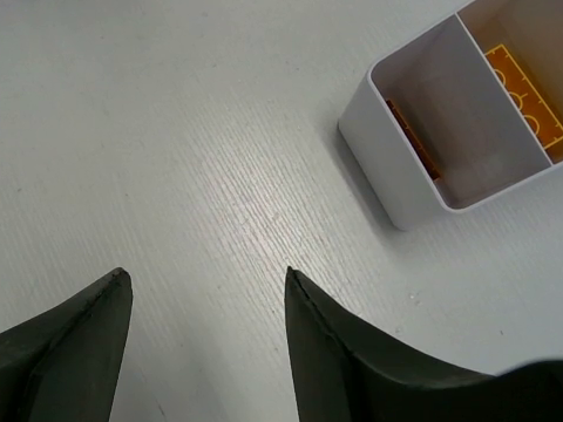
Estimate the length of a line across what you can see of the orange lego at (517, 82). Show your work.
True size: about 6.4 cm
Endpoints: (494, 48), (557, 142)
Size in the image = sqrt((557 - 494)^2 + (142 - 48)^2) = 113 px
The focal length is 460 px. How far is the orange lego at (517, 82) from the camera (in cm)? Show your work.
Depth = focal length * true size / size in the image = 460 * 6.4 / 113 = 26.1 cm
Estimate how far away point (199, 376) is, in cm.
29.0
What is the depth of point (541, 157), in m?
0.224
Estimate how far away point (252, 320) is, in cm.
29.6
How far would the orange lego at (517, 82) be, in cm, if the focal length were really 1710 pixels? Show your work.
Depth = focal length * true size / size in the image = 1710 * 6.4 / 113 = 96.8 cm
